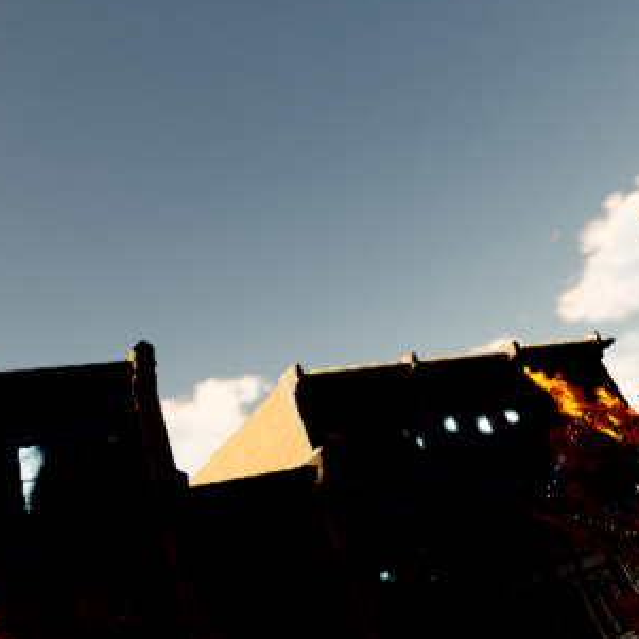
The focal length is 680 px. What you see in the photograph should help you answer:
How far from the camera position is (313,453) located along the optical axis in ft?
71.4

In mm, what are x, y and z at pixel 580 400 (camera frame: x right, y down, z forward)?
(7575, 2345, 22375)

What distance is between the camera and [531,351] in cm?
2926

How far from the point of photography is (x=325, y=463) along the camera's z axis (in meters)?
21.1

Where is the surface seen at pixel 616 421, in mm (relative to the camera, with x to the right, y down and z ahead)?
(8353, 2878, 21829)

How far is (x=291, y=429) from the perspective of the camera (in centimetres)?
2364

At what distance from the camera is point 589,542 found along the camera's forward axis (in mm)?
22373

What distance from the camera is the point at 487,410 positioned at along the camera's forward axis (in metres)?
27.7

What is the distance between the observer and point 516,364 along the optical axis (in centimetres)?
2911

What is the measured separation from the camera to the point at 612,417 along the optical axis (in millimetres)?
21835

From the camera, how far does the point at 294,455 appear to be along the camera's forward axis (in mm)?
23641
